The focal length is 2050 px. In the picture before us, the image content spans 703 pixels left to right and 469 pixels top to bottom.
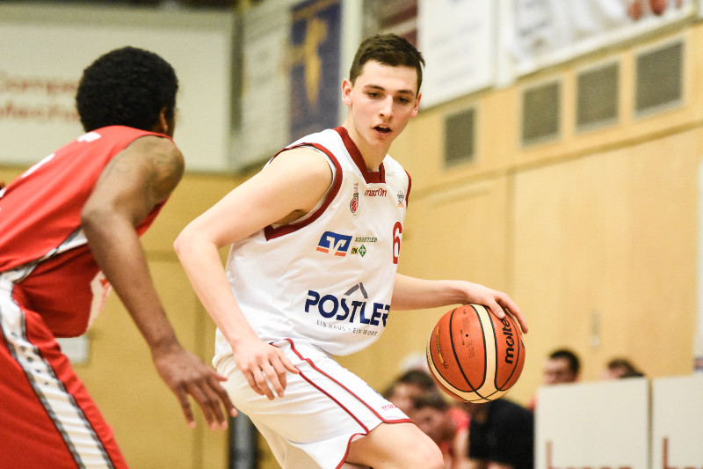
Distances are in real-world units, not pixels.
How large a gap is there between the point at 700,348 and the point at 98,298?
9145mm

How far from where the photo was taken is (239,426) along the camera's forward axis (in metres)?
26.4

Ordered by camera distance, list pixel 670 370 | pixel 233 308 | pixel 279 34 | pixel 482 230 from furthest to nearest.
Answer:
pixel 279 34 → pixel 482 230 → pixel 670 370 → pixel 233 308

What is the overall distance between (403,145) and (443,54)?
161cm

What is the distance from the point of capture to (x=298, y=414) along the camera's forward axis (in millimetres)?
6211

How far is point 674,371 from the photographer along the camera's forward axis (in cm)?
1465

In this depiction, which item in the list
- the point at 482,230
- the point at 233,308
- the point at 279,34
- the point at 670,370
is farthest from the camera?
the point at 279,34

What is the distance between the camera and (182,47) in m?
27.0

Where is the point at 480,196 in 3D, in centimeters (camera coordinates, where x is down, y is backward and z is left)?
(-36, -1928, -121)

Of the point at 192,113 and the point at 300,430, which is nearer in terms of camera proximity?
the point at 300,430

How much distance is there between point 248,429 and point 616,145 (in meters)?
11.2

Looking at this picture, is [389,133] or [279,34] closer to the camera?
[389,133]

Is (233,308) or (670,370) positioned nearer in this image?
(233,308)

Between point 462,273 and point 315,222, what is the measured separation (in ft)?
42.8

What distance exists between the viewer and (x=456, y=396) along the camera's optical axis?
7.26 meters

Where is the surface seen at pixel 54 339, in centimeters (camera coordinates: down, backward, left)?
(27, -531, 77)

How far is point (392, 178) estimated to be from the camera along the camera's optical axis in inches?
277

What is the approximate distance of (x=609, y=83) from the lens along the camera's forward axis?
16500mm

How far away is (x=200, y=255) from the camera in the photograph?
5.87 m

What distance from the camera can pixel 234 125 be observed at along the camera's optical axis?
27.5m

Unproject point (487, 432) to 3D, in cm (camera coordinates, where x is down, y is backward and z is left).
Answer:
(132, -1372, -91)

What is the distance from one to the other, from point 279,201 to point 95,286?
0.79 m

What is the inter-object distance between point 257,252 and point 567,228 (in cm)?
1086
